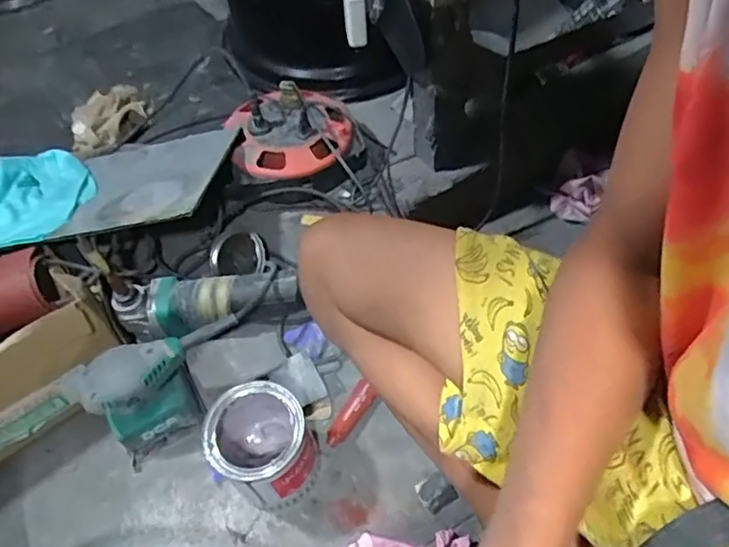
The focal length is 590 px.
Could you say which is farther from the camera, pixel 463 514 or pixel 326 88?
pixel 326 88

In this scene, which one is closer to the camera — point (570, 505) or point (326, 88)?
point (570, 505)

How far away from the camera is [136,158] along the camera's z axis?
963 mm

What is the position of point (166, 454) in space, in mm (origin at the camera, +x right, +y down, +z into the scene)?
(-247, 225, 743)

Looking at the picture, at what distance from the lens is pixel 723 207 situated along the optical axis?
28.1 cm

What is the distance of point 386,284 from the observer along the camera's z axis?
543 mm

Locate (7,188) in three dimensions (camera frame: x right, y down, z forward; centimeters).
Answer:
(-52.4, -12.4, 88.1)

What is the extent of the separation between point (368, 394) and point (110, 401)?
0.297 metres

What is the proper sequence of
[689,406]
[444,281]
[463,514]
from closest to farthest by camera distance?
[689,406], [444,281], [463,514]

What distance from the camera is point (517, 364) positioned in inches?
18.68

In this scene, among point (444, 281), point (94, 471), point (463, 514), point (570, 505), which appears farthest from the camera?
point (94, 471)

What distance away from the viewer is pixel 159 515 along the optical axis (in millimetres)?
702

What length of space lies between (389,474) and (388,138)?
2.088ft

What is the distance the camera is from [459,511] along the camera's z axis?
67.5 cm

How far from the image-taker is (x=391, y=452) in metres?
0.723

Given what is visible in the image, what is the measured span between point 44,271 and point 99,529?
1.054 ft

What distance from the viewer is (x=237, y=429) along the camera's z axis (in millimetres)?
724

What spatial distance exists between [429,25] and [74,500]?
0.711 m

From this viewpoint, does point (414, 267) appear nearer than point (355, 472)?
Yes

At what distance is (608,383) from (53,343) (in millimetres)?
597

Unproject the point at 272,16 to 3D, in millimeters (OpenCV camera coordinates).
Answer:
(-151, -425, 981)

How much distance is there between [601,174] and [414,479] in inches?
20.63

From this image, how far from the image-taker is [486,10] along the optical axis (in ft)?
3.511
